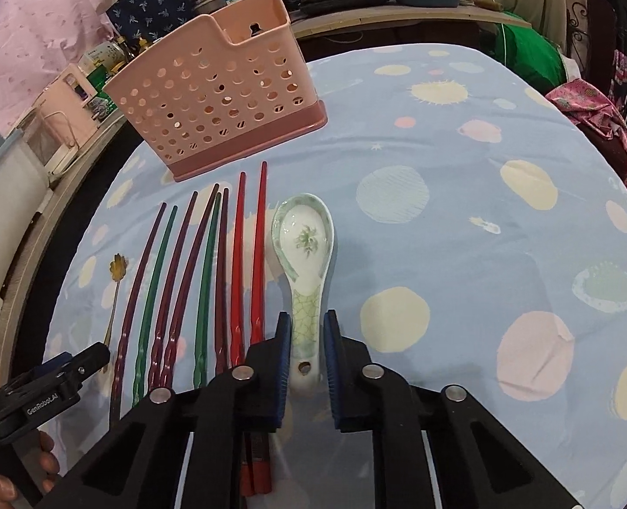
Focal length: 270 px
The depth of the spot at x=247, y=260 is 6.9 in.
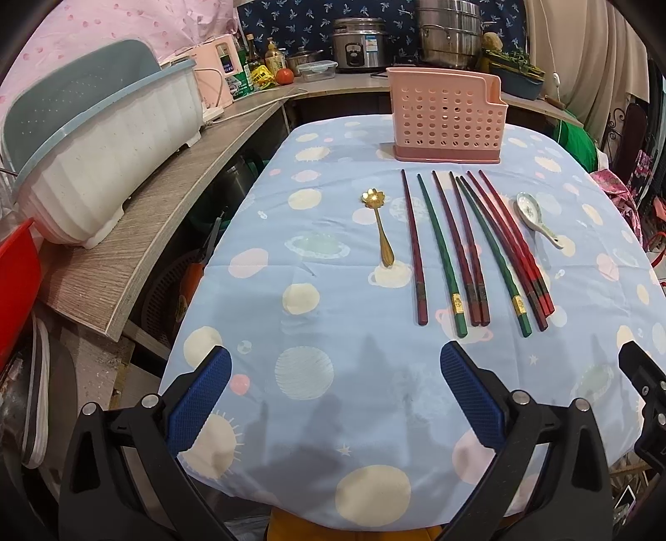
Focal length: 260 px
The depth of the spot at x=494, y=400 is 2.5 in.
